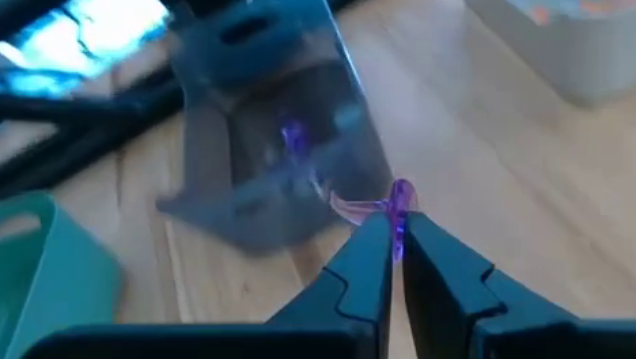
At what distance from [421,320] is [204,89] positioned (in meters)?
0.36

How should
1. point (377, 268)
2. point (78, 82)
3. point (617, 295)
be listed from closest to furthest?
point (377, 268), point (617, 295), point (78, 82)

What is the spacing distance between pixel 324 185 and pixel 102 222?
0.816 ft

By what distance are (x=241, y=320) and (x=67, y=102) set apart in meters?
0.28

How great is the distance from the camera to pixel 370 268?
2.94 inches

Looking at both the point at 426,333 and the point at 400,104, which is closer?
the point at 426,333

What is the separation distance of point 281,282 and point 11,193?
1.133ft

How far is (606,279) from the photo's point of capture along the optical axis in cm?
21.9

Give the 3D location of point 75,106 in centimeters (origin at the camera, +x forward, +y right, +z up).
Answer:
(42.8, -22.3, 6.8)

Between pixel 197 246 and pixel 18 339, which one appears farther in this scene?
pixel 197 246

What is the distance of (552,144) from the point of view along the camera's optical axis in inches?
10.71

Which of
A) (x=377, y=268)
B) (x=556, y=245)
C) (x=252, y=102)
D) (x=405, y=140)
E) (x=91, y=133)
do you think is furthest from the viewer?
(x=91, y=133)

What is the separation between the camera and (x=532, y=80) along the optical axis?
0.30 m

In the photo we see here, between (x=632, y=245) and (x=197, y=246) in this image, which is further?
(x=197, y=246)

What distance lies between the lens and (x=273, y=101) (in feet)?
1.34

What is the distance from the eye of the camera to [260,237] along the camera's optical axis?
29.6cm

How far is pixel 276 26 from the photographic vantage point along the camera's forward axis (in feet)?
1.27

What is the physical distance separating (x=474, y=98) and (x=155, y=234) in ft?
0.91

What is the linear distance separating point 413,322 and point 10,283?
0.40 meters

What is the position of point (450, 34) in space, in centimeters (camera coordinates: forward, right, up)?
(36.5, 11.4, 12.4)

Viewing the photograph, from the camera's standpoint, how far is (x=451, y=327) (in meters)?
0.07

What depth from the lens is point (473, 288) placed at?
0.217 ft

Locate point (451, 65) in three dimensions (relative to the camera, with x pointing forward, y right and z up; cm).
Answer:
(34.5, 10.8, 9.1)
